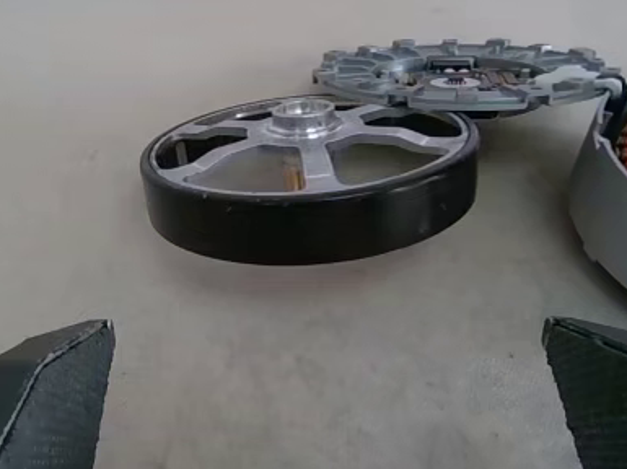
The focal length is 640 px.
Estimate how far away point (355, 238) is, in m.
0.141
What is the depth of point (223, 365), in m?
0.145
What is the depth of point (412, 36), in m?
0.264
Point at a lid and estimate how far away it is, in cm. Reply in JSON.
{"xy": [450, 75], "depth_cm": 20.6}
